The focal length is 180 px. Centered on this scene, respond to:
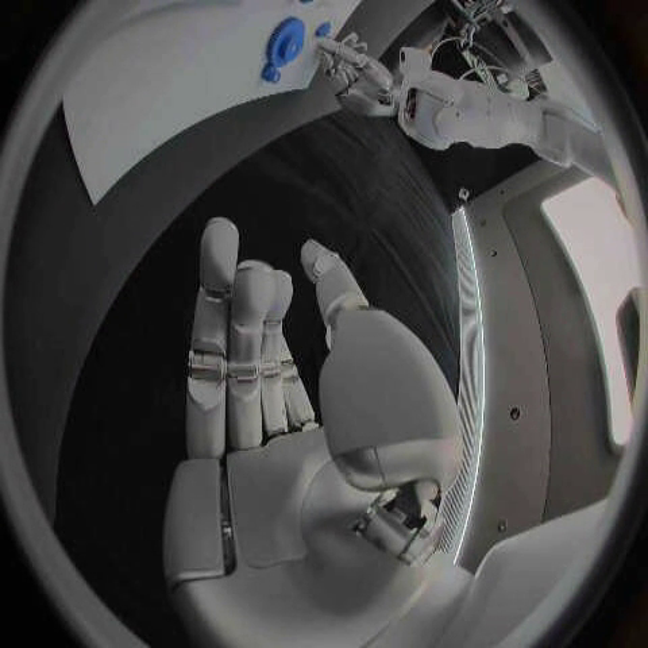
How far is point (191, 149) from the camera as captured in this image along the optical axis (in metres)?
0.151

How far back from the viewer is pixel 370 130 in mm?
1337

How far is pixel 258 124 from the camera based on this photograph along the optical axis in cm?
23.7

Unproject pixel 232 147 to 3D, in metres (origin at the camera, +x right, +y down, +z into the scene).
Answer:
(-0.140, -0.232, 0.227)

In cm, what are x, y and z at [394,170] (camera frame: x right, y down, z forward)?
(72.0, -115.9, 140.2)

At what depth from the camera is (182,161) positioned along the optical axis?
0.501ft

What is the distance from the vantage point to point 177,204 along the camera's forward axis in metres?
0.197

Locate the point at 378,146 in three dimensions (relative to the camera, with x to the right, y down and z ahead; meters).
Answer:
(0.559, -1.324, 1.337)

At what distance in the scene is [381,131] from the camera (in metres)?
1.481

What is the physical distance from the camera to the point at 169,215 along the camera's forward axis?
0.193m

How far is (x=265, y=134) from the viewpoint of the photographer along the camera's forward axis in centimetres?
27.9

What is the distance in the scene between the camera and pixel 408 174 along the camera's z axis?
1594 mm
